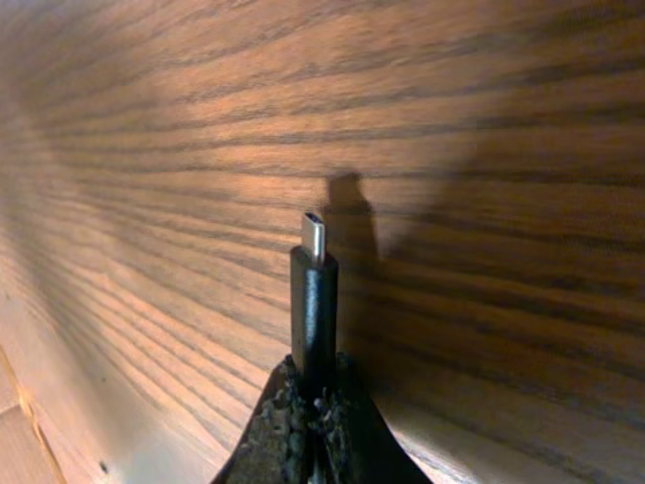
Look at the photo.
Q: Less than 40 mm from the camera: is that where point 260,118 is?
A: Nope.
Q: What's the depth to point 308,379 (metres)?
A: 0.083 m.
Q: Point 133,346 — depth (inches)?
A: 7.5 in.
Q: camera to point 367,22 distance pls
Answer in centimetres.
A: 6.3 cm.
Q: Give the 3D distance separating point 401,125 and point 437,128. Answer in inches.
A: 0.2 in.
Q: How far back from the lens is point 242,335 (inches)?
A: 4.8 in.
